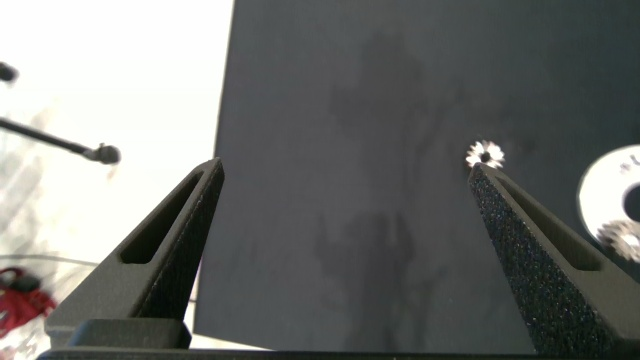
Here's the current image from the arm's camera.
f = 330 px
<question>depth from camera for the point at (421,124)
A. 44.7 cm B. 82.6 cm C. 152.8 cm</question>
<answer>A</answer>
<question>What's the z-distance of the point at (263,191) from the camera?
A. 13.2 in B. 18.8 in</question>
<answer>B</answer>
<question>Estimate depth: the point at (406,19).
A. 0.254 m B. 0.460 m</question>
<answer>B</answer>
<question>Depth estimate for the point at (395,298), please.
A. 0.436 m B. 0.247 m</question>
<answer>A</answer>
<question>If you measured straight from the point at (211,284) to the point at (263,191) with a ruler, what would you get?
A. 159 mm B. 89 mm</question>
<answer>A</answer>
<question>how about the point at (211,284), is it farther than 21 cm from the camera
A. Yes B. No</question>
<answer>A</answer>
